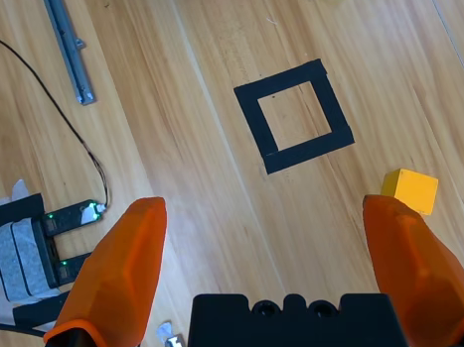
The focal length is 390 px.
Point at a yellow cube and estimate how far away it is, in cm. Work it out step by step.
Pixel: (409, 190)
Edges: (384, 181), (435, 198)
Size in pixels = √((435 − 384)² + (198 − 181)²) = 54 px
Physical size ≈ 5.2 cm
Distance = focal length × physical size / size in pixels = 390 × 5.2 / 54 = 37.6 cm
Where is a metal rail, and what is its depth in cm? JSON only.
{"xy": [57, 16], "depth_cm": 40.8}
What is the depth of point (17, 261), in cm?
37.4
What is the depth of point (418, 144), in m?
0.428
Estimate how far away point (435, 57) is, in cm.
44.0
